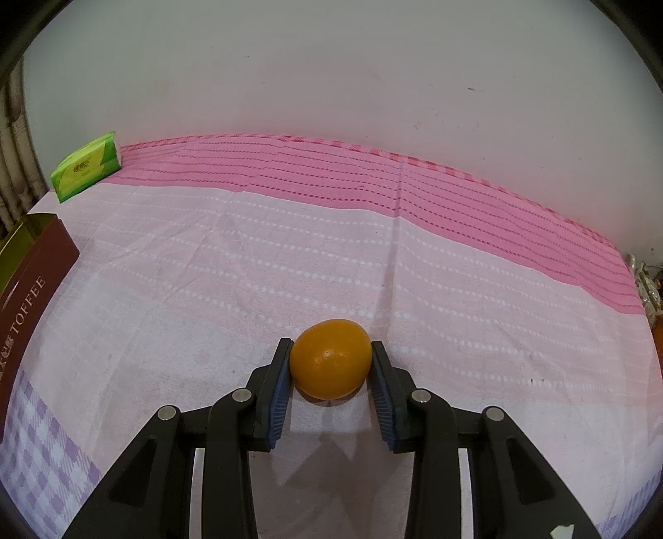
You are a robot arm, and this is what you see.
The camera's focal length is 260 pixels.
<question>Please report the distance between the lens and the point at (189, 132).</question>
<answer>32.8 cm.</answer>
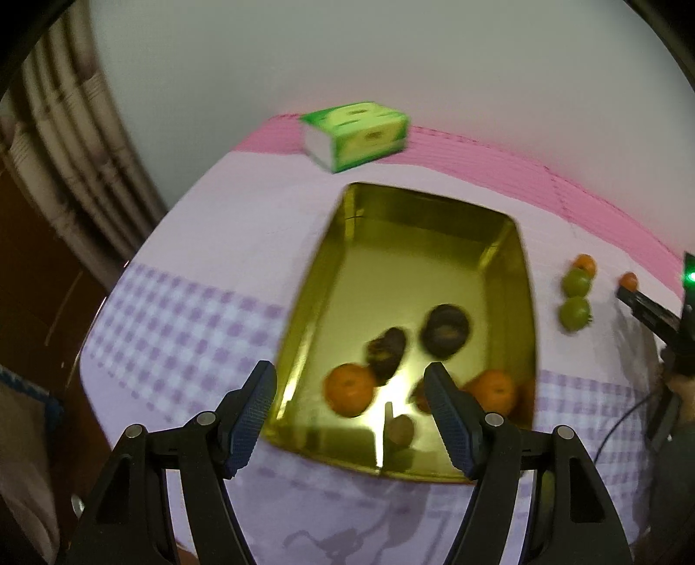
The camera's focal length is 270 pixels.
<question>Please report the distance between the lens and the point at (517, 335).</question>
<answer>18.5 cm.</answer>
